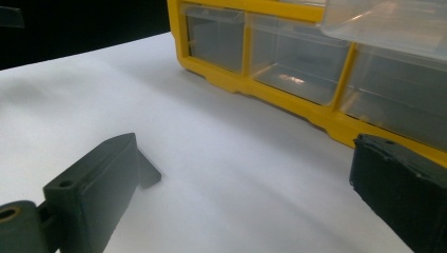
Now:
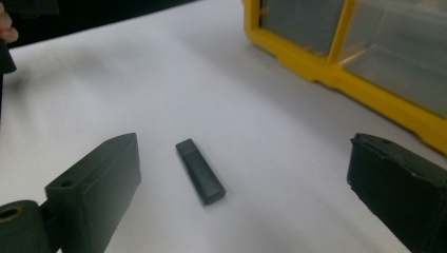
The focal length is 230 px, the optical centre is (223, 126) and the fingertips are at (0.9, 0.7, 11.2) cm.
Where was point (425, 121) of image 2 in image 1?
[310, 109]
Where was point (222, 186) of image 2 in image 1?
[160, 173]
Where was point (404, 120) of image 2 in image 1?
[299, 111]
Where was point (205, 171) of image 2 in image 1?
[145, 163]
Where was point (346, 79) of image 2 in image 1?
[257, 86]
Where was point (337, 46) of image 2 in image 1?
[246, 62]
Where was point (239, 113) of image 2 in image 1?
[175, 120]
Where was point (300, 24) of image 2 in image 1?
[220, 50]
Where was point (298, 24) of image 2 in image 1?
[219, 50]
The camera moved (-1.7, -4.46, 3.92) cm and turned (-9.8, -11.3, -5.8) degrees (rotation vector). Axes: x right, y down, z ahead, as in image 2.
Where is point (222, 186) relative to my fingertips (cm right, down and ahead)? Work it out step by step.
Same point in image 1: (160, 173)
Lens distortion: small
Corrected for the turn = (160, 173) rotated by (9.8, 11.3, 5.8) degrees = (205, 128)
Shift in y = 128 − 186 = -58 px
Pixels from centre = 128 − 126 = 2 px
Depth = (focal length × move down − pixels from centre × move ahead) / shift = (230 × (-4.46) − 2 × 3.92) / (-58) = (-1025.8 − 7.84) / (-58) = -1033.64 / (-58) = 17.8 cm
Right of the camera = (x − centre x) × depth / focal length = (222 − 223) × 17.8 / 230 = -0.1 cm
Down from the camera = (y − centre y) × depth / focal length = (186 − 126) × 17.8 / 230 = 4.6 cm
Offset = (right, down, depth) − fingertips = (-0.1, 4.6, 17.8) − (0.9, 0.7, 11.2) = (-1.0, 3.9, 6.6) cm
Between the fingers? no
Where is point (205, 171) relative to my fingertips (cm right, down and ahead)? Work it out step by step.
Same point in image 1: (145, 163)
Lens distortion: small
Corrected for the turn = (145, 163) rotated by (9.8, 11.3, 5.8) degrees = (192, 117)
Shift in y = 117 − 171 = -54 px
Pixels from centre = 117 − 126 = -9 px
Depth = (focal length × move down − pixels from centre × move ahead) / shift = (230 × (-4.46) − (-9) × 3.92) / (-54) = (-1025.8 − (-35.28)) / (-54) = -990.52 / (-54) = 18.3 cm
Right of the camera = (x − centre x) × depth / focal length = (205 − 223) × 18.3 / 230 = -1.4 cm
Down from the camera = (y − centre y) × depth / focal length = (171 − 126) × 18.3 / 230 = 3.6 cm
Offset = (right, down, depth) − fingertips = (-1.4, 3.6, 18.3) − (0.9, 0.7, 11.2) = (-2.3, 2.9, 7.1) cm
Between the fingers? no
